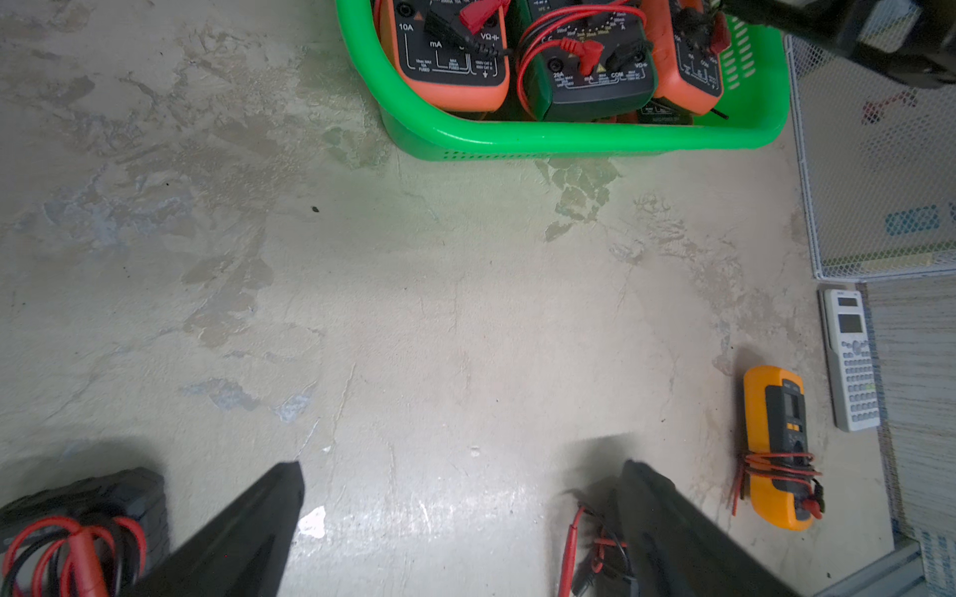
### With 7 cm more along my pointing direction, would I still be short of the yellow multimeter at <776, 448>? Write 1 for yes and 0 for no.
1

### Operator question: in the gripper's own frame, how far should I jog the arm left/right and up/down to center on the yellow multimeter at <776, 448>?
Right by 29.5 cm, then down by 18.0 cm

